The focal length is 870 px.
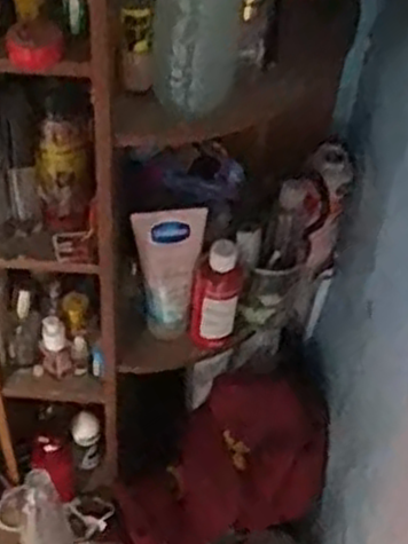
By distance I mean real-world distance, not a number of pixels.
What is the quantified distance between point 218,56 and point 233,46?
0.01 meters

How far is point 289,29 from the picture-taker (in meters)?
0.85

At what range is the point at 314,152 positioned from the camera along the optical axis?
38.08 inches

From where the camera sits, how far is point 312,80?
0.90 metres

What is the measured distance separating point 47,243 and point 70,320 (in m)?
0.15

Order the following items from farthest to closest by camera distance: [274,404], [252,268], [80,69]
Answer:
[274,404]
[252,268]
[80,69]

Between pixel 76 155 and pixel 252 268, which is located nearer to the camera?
pixel 76 155

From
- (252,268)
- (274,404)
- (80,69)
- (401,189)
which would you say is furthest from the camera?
(274,404)

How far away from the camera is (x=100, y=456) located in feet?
3.70

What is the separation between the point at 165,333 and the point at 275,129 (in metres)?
0.25

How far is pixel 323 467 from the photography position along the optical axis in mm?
989

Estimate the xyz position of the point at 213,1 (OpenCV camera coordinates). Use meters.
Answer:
(0.006, -0.198, 0.653)

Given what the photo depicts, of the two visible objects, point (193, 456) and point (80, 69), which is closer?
point (80, 69)

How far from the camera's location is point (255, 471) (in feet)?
3.49

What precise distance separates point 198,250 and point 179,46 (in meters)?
0.27

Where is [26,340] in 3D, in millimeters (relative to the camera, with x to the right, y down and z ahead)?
(-202, 78, 974)

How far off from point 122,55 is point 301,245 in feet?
1.09

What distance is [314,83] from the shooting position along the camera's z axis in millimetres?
903

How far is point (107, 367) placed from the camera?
0.97 meters

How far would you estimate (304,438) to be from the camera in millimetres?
1024

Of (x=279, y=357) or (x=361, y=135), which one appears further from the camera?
(x=279, y=357)

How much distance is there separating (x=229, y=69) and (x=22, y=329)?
1.348 feet

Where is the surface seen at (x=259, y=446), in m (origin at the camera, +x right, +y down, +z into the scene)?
(0.068, 0.216, 1.071)
